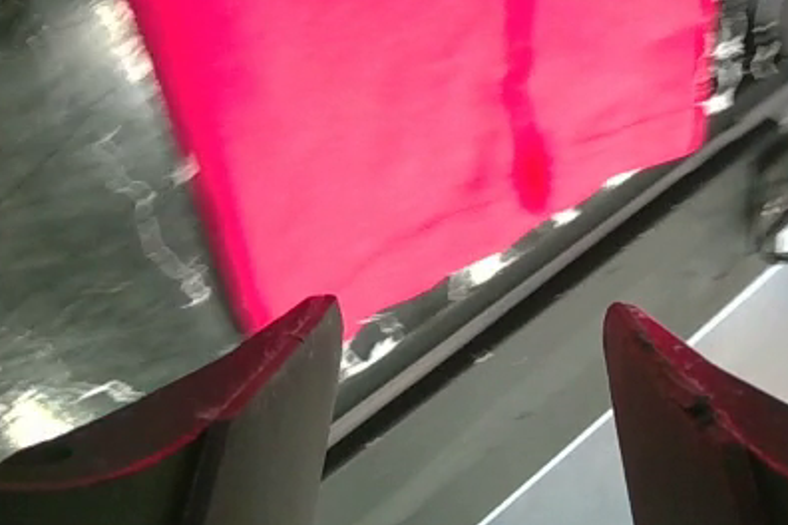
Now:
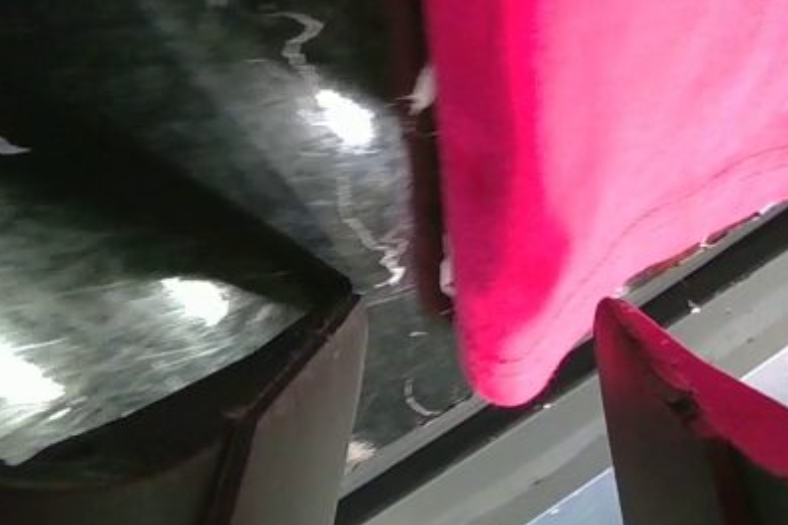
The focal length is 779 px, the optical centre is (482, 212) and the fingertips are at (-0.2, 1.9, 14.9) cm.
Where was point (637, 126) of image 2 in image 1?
[334, 192]
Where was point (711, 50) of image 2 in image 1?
[371, 143]
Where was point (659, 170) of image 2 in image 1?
[370, 224]
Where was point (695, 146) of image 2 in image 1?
[393, 208]
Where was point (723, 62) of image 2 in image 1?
[385, 151]
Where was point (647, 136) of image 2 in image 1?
[346, 201]
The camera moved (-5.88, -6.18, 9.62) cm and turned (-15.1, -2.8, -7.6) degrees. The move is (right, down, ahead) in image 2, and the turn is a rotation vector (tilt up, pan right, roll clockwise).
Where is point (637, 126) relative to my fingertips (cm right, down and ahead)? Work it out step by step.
Same point in image 1: (334, 192)
Lens distortion: small
Corrected for the turn = (334, 192) rotated by (15.1, 2.8, 7.6) degrees = (385, -36)
Parallax in x = 385 - 637 = -252 px
Pixels from centre = 385 - 482 = -97 px
Depth = (focal length * move right - pixels from centre * move ahead) / parallax = (779 * (-5.88) - (-97) * 9.62) / (-252) = (-4580.52 - (-933.14)) / (-252) = -3647.38 / (-252) = 14.5 cm
Right of the camera = (x - centre x) * depth / focal length = (637 - 482) * 14.5 / 779 = 2.9 cm
Down from the camera = (y - centre y) * depth / focal length = (126 - 212) * 14.5 / 779 = -1.6 cm
Offset = (right, down, depth) - fingertips = (2.9, -1.6, 14.5) - (-0.2, 1.9, 14.9) = (3.1, -3.5, -0.4) cm
Is that point where the fingertips would close? no
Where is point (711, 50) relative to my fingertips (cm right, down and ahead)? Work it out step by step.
Same point in image 1: (371, 143)
Lens distortion: small
Corrected for the turn = (371, 143) rotated by (15.1, 2.8, 7.6) degrees = (429, -85)
Parallax in x = 429 - 711 = -282 px
Pixels from centre = 429 - 482 = -53 px
Depth = (focal length * move right - pixels from centre * move ahead) / parallax = (779 * (-5.88) - (-53) * 9.62) / (-282) = (-4580.52 - (-509.86)) / (-282) = -4070.66 / (-282) = 14.4 cm
Right of the camera = (x - centre x) * depth / focal length = (711 - 482) * 14.4 / 779 = 4.2 cm
Down from the camera = (y - centre y) * depth / focal length = (50 - 212) * 14.4 / 779 = -3.0 cm
Offset = (right, down, depth) - fingertips = (4.2, -3.0, 14.4) - (-0.2, 1.9, 14.9) = (4.4, -4.9, -0.5) cm
Is that point where the fingertips would close? no
